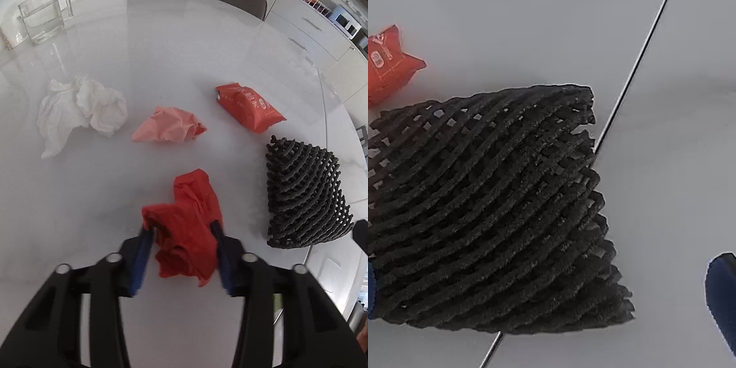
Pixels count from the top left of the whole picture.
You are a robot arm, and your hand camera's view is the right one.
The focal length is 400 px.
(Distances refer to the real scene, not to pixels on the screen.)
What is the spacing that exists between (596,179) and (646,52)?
0.286ft

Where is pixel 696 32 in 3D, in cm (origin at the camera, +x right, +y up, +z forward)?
(8.3, 8.5, 20.8)

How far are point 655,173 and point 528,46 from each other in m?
0.104

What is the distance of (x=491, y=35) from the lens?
229mm

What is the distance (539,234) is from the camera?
0.150 meters

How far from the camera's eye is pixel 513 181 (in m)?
0.162

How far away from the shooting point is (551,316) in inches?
5.65

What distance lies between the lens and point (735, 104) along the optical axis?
18.8cm

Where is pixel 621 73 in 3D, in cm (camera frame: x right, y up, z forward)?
(3.7, 5.8, 20.5)

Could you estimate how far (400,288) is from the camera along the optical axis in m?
0.154

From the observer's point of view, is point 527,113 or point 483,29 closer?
point 527,113

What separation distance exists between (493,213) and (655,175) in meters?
0.076

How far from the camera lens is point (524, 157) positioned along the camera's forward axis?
0.164 m

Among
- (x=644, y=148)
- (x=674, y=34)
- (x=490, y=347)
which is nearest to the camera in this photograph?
(x=490, y=347)

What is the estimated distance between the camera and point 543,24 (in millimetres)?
226

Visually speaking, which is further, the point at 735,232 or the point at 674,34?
the point at 674,34

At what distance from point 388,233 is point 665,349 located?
126 millimetres
